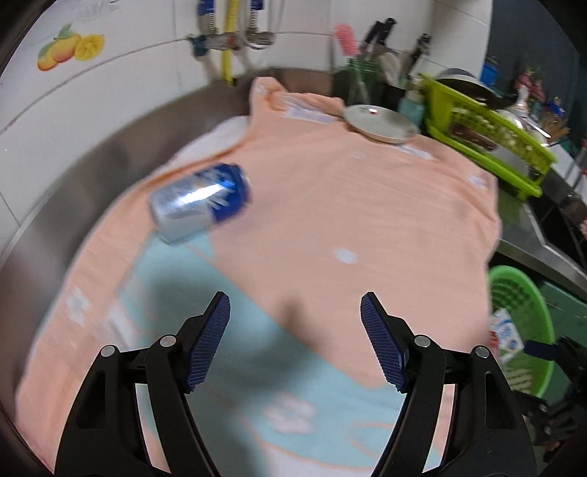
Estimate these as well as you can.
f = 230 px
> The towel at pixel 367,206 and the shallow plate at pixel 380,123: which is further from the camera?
the shallow plate
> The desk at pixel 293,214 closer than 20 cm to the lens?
no
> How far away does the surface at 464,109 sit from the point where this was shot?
around 32.5 cm
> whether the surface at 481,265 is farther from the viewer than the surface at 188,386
yes
